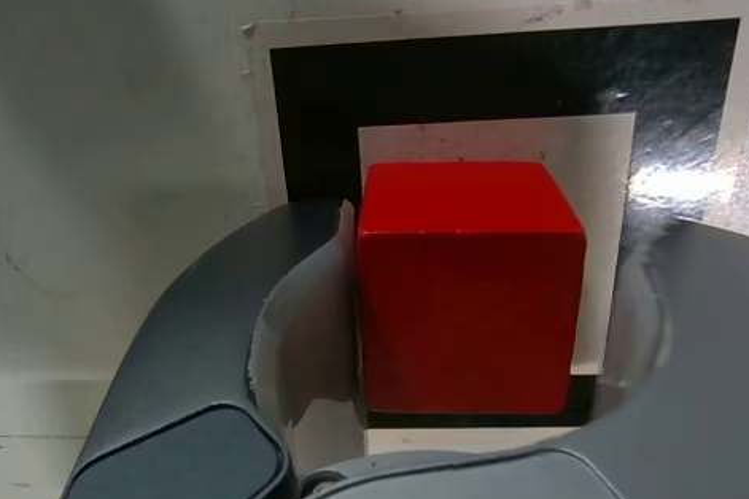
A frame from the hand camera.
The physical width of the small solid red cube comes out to 0.038 meters.
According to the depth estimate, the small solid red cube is 0.107 meters from the camera.
